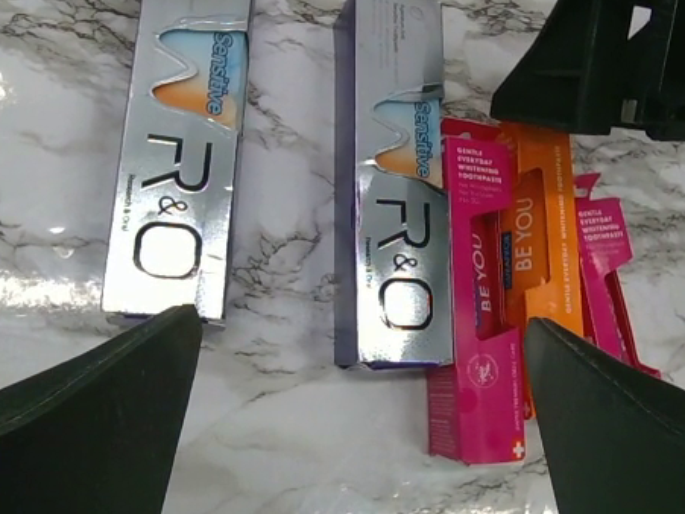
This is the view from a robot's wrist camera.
Query: Which half of the frame is the better place to drop a tool that must not touch the pink carton located at [474, 393], left or right?
Result: Left.
Query: Would a gripper entering from the right border of the photo reach the silver carton located at [187, 93] sooner than one entering from the left border?
Result: No.
